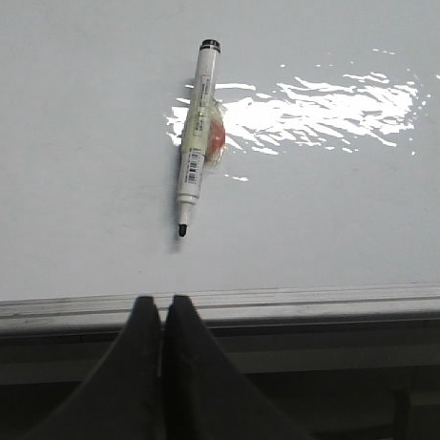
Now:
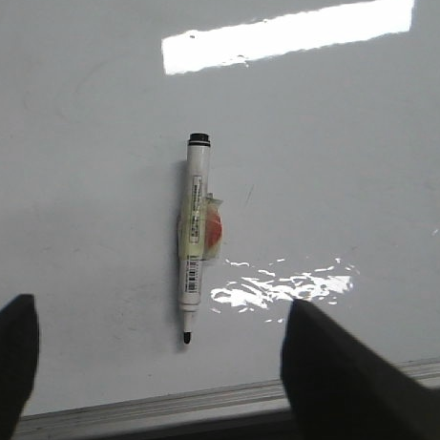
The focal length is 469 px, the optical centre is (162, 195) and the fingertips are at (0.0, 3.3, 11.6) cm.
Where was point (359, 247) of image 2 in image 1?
[360, 169]
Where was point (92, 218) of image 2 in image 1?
[96, 120]
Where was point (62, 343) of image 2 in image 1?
[52, 232]
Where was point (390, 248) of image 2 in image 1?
[392, 173]
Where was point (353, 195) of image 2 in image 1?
[355, 121]
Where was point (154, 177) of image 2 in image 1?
[161, 89]
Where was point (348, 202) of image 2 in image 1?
[351, 127]
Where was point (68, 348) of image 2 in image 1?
[58, 238]
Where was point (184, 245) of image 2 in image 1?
[187, 139]
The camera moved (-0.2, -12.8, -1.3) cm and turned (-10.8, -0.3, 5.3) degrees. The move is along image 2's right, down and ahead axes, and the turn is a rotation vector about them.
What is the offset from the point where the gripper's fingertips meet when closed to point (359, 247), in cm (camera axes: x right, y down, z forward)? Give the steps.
Same point in image 1: (360, 169)
Lens distortion: small
Without the rotation = (360, 169) rotated by (10.8, 0.3, -5.3) degrees = (362, 59)
Disparity in y = 59 - 247 = -188 px
Pixels from centre = 59 - 195 = -136 px
Depth = (focal length * move down - pixels from centre * move ahead) / disparity = (469 * (-12.8) - (-136) * (-1.3)) / (-188) = (-6003.2 - 176.8) / (-188) = -6180 / (-188) = 32.9 cm
Right of the camera = (x - centre x) * depth / focal length = (359 - 162) * 32.9 / 469 = 13.8 cm
Down from the camera = (y - centre y) * depth / focal length = (247 - 195) * 32.9 / 469 = 3.6 cm
From the fingertips = (right, down, depth) - fingertips = (13.8, 3.6, 32.9) - (0.0, 3.3, 11.6) = (13.8, 0.3, 21.3) cm
Between the fingers? no
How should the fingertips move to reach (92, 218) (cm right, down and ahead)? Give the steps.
Same point in image 1: (96, 120)
Lens distortion: small
Without the rotation = (96, 120) rotated by (10.8, 0.3, -5.3) degrees = (84, 32)
Disparity in y = 32 - 218 = -186 px
Pixels from centre = 32 - 195 = -163 px
Depth = (focal length * move down - pixels from centre * move ahead) / disparity = (469 * (-12.8) - (-163) * (-1.3)) / (-186) = (-6003.2 - 211.9) / (-186) = -6215.1 / (-186) = 33.4 cm
Right of the camera = (x - centre x) * depth / focal length = (92 - 162) * 33.4 / 469 = -5.0 cm
Down from the camera = (y - centre y) * depth / focal length = (218 - 195) * 33.4 / 469 = 1.6 cm
From the fingertips = (right, down, depth) - fingertips = (-5.0, 1.6, 33.4) - (0.0, 3.3, 11.6) = (-5.0, -1.7, 21.8) cm
Between the fingers? no
